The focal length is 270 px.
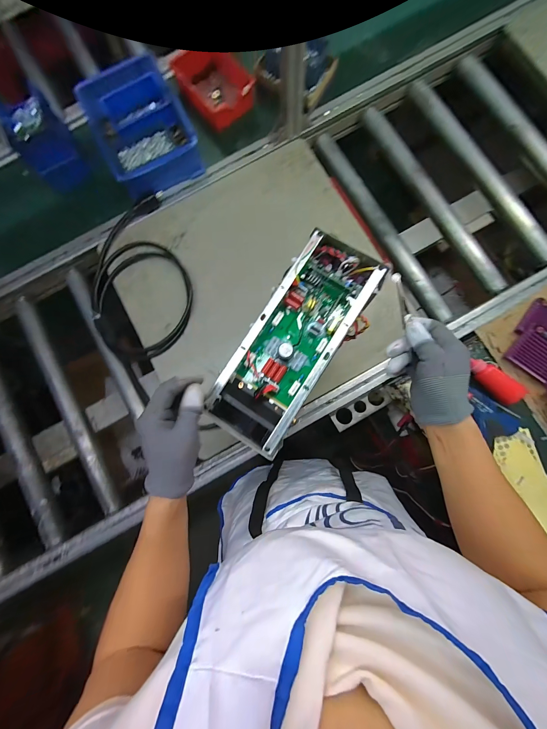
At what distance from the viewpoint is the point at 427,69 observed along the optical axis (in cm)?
75.6

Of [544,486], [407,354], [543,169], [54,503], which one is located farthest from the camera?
[543,169]

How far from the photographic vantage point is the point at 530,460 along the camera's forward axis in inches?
22.17

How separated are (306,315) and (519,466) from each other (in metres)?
0.546

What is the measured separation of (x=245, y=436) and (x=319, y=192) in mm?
621

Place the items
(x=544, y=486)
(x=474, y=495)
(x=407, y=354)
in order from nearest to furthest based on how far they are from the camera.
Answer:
1. (x=474, y=495)
2. (x=407, y=354)
3. (x=544, y=486)

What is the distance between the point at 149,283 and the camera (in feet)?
2.184

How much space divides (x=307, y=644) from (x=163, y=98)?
1.020 metres

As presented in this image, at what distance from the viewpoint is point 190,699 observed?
144 millimetres

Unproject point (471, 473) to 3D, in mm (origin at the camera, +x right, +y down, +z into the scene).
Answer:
(217, 120, 299)

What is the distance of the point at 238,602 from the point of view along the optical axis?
185mm

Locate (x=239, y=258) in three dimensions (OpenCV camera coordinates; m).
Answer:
(-0.084, -0.259, 0.671)

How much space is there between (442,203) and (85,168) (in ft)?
3.045

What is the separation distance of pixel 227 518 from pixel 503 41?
1430 millimetres

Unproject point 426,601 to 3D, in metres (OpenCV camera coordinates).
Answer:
(0.099, 0.153, 0.177)

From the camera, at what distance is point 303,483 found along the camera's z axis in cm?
47.9

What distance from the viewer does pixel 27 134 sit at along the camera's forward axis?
61.2 cm

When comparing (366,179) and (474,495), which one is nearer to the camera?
(474,495)

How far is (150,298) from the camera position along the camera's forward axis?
663mm

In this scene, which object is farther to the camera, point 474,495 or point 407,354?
point 407,354

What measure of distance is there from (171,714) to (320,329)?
0.402 metres

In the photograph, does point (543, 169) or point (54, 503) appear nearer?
point (54, 503)

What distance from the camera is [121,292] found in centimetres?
67.3
